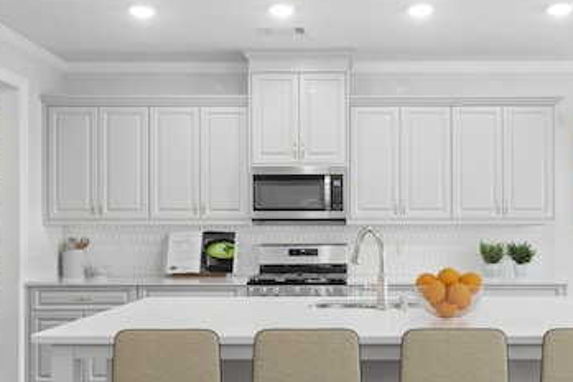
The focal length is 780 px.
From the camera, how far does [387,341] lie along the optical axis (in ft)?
8.96

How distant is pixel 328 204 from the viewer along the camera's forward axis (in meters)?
5.98

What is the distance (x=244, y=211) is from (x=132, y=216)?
880 mm

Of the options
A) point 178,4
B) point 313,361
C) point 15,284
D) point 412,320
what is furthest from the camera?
point 15,284

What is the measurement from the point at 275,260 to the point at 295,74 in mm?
1493

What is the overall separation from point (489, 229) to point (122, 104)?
3095 mm

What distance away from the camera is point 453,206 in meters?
5.96

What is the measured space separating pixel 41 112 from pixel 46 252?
1.10 metres

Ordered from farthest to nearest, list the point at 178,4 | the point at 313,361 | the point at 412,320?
the point at 178,4 → the point at 412,320 → the point at 313,361

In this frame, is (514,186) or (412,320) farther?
(514,186)

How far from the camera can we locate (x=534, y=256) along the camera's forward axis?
6120 millimetres

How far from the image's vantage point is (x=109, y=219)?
6231 mm

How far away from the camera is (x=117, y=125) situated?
625 centimetres

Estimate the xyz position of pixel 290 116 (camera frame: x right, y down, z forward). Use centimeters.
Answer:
(4, -57, 601)

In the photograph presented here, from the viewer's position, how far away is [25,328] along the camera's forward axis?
19.2 ft

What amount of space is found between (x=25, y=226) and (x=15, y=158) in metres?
0.50

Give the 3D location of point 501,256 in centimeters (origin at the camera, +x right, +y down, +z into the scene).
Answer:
(170, 51, 603)

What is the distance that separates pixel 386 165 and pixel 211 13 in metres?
1.81

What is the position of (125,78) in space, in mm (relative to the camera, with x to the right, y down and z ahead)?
(-1326, -933, 6693)

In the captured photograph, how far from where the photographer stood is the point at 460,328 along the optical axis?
2.67 meters

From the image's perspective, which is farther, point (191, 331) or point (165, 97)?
point (165, 97)

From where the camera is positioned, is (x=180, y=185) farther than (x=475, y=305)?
Yes

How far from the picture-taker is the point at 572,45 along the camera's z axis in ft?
18.7
